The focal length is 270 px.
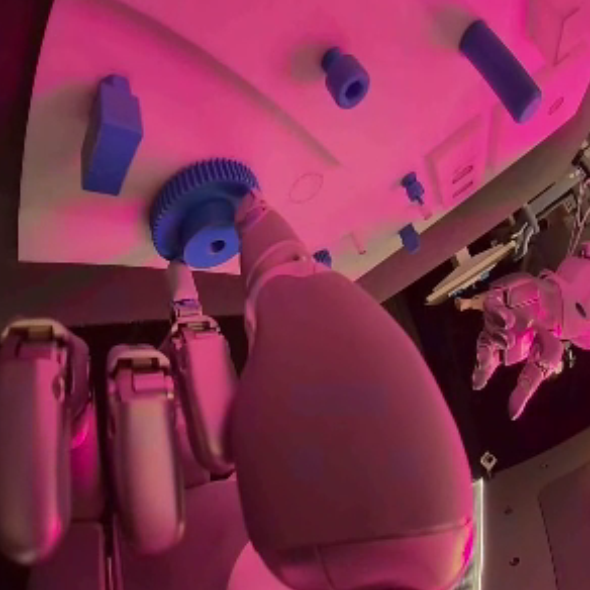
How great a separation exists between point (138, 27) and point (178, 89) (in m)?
0.024

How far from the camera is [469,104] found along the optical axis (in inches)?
6.07

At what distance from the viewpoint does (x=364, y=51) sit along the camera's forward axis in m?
0.087

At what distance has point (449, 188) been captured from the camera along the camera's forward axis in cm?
24.4

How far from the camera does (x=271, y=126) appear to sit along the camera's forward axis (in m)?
0.113

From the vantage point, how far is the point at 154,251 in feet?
0.482

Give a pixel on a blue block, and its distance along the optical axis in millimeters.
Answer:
(112, 132), 56 millimeters

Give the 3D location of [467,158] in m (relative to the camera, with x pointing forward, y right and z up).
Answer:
(0.205, 0.152, 0.095)

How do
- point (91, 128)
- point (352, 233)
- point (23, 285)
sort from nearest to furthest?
1. point (91, 128)
2. point (23, 285)
3. point (352, 233)

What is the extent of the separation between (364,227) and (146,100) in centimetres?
21.1

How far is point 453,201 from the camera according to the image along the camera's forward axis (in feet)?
0.921

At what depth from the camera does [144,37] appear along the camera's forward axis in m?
0.060

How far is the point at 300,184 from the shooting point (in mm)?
158

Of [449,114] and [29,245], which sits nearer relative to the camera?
[29,245]

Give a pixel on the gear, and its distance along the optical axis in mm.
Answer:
[203, 213], 115 mm

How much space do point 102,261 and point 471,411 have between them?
9.292 ft

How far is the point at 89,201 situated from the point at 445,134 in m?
0.225

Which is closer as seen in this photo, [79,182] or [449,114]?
[79,182]

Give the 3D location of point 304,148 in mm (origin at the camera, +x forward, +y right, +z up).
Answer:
(134, 6, 60)
